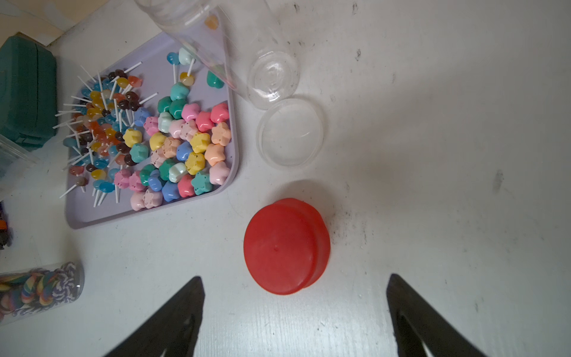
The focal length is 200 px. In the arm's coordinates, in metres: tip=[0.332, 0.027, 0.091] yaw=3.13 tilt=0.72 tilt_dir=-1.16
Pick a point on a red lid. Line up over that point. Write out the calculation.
Red lid: at (285, 245)
Going straight down, the gripper lands at: (316, 263)
Error right in the image ≈ -0.024 m
Error up in the image ≈ 0.011 m
Image right, in the arm's axes = (cos(yaw), sin(yaw)) = (cos(3.13), sin(3.13)) = (-1.000, 0.012)
Image up, in the arm's axes = (-sin(yaw), cos(yaw)) = (-0.012, -1.000)
Move = error right * image right + error up * image up = -0.024 * (-1.000, 0.012) + 0.011 * (-0.012, -1.000) = (0.024, -0.011) m
Target = tip + move = (0.332, 0.027) + (0.024, -0.011) = (0.356, 0.016) m
Distance to move = sqrt(0.024^2 + (-0.011)^2) = 0.026 m
Lined up to begin with (within 0.02 m)? 0.026 >= 0.02, so no
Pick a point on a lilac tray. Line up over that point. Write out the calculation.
Lilac tray: at (101, 213)
Going straight down, the gripper lands at: (316, 263)
Error right in the image ≈ -0.317 m
Error up in the image ≈ 0.031 m
Image right, in the arm's axes = (cos(yaw), sin(yaw)) = (cos(3.13), sin(3.13)) = (-1.000, 0.012)
Image up, in the arm's axes = (-sin(yaw), cos(yaw)) = (-0.012, -1.000)
Move = error right * image right + error up * image up = -0.317 * (-1.000, 0.012) + 0.031 * (-0.012, -1.000) = (0.317, -0.035) m
Target = tip + move = (0.332, 0.027) + (0.317, -0.035) = (0.649, -0.008) m
Distance to move = sqrt(0.317^2 + (-0.035)^2) = 0.319 m
Lined up to begin with (within 0.02 m)? 0.319 >= 0.02, so no
